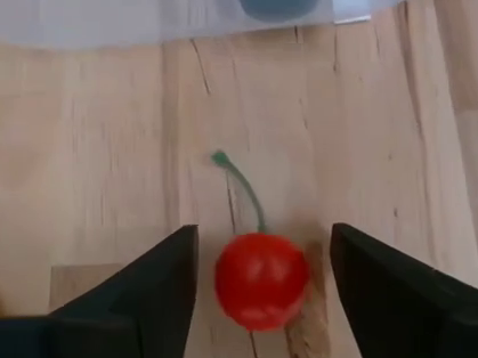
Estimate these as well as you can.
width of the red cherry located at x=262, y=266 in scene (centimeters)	2.5
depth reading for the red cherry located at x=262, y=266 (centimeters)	9.9
